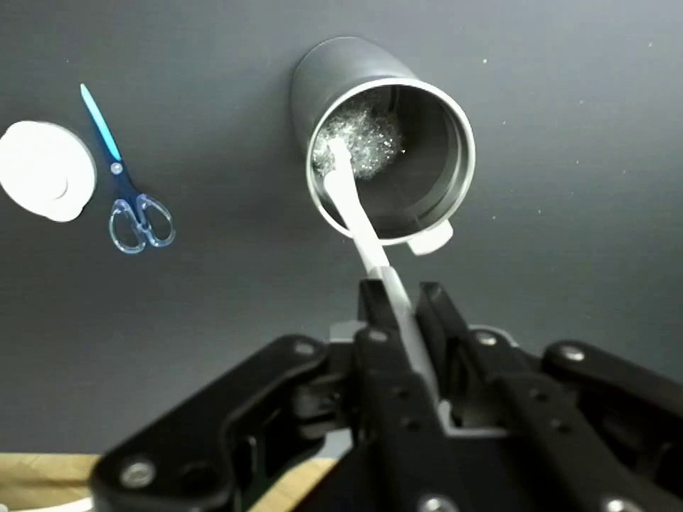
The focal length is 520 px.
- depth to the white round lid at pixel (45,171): 18 inches
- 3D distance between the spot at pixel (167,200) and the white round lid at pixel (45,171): 4 inches
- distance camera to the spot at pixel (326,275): 21 inches
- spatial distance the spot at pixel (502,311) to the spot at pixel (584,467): 21 inches
